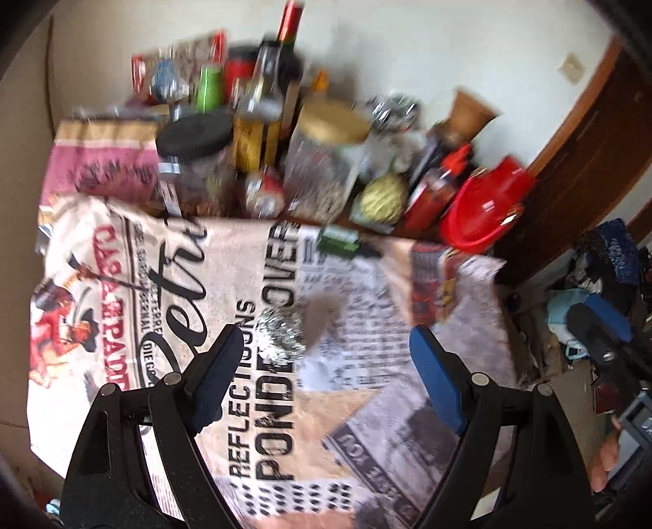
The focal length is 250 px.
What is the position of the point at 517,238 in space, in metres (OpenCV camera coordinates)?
(1.314, -0.165, 1.352)

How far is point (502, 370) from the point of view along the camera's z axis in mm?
306

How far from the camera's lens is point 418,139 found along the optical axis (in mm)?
463

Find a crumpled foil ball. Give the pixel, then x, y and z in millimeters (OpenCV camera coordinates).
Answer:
(281, 333), at (-43, 68, 232)

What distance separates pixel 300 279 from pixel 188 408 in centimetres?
25.4

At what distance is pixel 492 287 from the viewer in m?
0.393

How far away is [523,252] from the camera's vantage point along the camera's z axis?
4.320ft

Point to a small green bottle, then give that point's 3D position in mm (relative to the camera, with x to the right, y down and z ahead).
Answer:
(338,241), at (15, -26, 318)

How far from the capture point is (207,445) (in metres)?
0.187

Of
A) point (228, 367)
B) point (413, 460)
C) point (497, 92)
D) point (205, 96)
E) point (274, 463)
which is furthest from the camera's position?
point (497, 92)

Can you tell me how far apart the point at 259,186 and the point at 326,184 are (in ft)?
0.292

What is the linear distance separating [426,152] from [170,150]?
0.379 m

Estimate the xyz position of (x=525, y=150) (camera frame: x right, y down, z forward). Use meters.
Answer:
(0.628, -0.353, 0.542)

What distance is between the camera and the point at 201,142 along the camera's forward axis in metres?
0.204

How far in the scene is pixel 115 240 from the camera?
0.757 feet

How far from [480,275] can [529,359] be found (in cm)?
63.6

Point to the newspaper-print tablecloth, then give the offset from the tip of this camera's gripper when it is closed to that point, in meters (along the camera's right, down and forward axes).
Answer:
(366, 309), offset (0.052, 0.025, 0.184)

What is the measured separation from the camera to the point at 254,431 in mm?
209

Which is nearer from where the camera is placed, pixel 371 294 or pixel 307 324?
pixel 307 324

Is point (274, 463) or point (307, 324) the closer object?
point (274, 463)
